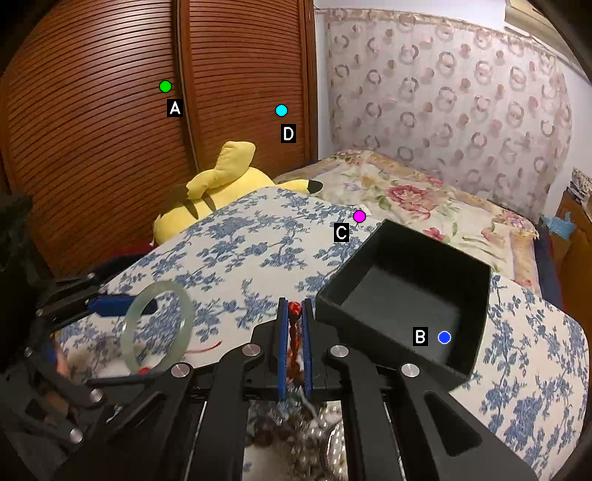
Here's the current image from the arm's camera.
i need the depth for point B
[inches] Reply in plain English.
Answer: Roughly 6.8 inches.
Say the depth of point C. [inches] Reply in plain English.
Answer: Close to 13.2 inches.
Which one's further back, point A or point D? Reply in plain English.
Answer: That's point D.
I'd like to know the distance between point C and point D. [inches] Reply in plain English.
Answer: roughly 37.2 inches
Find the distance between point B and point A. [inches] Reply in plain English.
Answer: approx 37.9 inches
